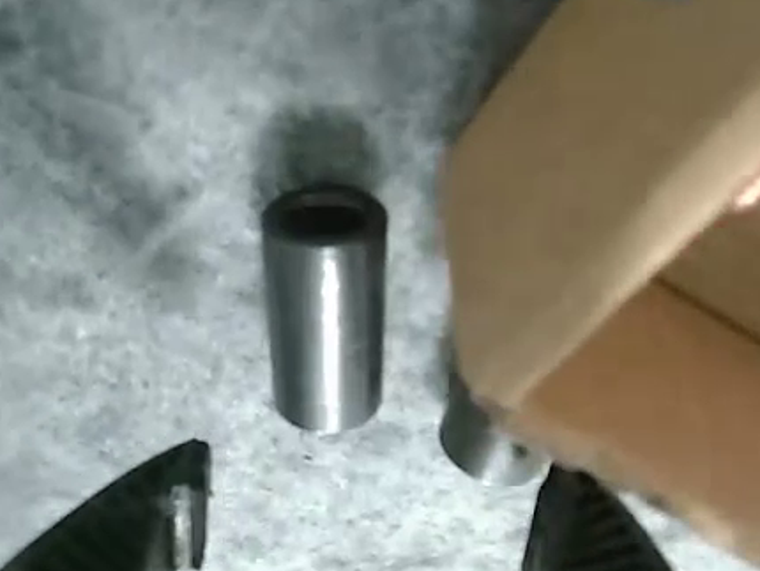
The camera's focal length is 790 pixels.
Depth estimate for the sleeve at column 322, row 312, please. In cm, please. 11.5cm
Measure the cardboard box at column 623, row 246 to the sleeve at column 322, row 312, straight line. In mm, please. 53mm
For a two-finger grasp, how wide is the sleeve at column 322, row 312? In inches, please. 0.7in
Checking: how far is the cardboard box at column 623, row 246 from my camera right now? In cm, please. 6.7cm
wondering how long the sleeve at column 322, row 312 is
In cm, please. 4.0cm
